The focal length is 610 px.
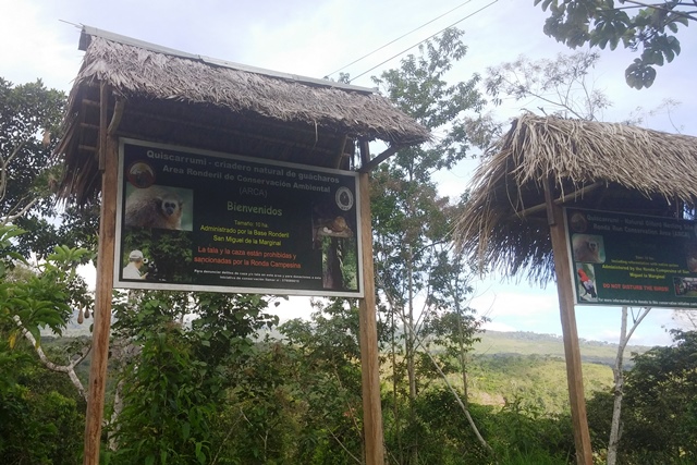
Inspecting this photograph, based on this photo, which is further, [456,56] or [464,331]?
[456,56]

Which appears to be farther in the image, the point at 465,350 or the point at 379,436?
the point at 465,350

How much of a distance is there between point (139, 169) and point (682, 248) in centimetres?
496

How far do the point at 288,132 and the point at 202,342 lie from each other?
2.05m

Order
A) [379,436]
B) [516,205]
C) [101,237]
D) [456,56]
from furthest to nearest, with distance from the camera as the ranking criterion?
[456,56] → [516,205] → [379,436] → [101,237]

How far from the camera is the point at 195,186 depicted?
429cm

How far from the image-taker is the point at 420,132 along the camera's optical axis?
464 cm

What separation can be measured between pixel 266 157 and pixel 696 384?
645cm

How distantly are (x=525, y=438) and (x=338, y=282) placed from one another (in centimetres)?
352

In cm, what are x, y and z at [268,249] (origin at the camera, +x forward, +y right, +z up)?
(442, -58, -13)

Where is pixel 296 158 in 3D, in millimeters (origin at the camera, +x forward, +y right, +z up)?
(4969, -420, 602)

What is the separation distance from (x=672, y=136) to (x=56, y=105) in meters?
8.94

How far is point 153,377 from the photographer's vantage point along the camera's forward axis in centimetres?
396

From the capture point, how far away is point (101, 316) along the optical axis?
3701 mm

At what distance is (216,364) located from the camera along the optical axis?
554 centimetres

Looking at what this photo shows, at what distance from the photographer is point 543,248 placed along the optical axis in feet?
21.1

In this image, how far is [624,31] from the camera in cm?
376

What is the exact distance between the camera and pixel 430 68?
9164 mm

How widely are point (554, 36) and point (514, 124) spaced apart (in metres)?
1.23

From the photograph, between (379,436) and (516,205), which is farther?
(516,205)

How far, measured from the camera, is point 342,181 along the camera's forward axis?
15.9 ft

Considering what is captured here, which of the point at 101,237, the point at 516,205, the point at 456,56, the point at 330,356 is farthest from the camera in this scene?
the point at 456,56

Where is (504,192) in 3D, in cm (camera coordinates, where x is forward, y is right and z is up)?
(557, 142, 37)
